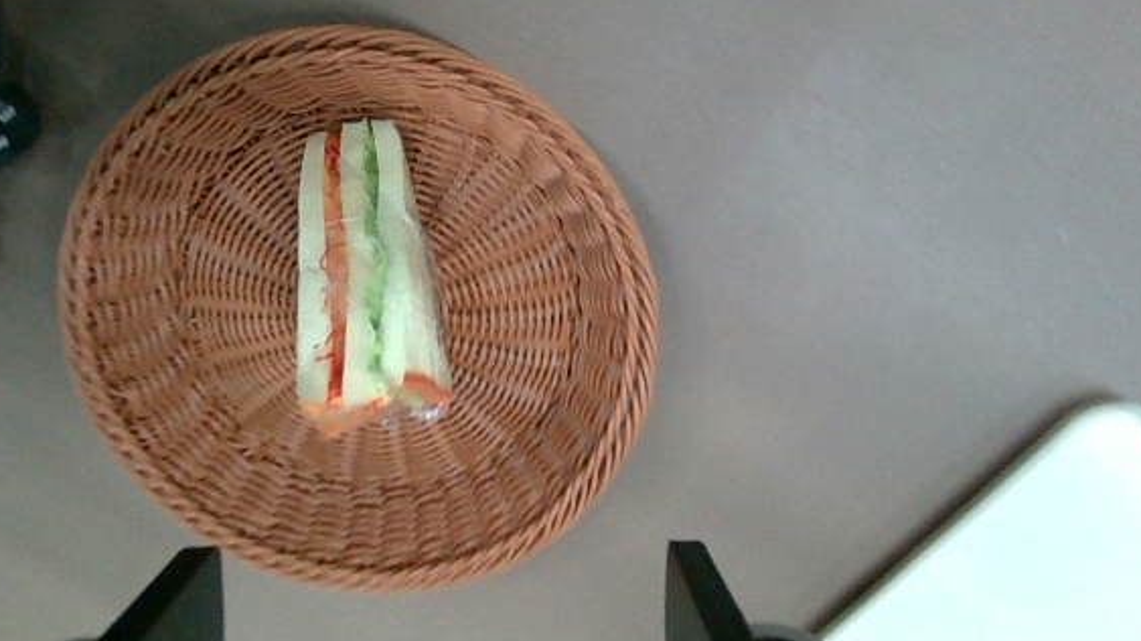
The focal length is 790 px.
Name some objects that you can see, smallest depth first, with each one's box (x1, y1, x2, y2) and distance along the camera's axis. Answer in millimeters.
- wrapped sandwich: [296, 120, 452, 436], 318 mm
- brown wicker basket: [61, 26, 659, 590], 415 mm

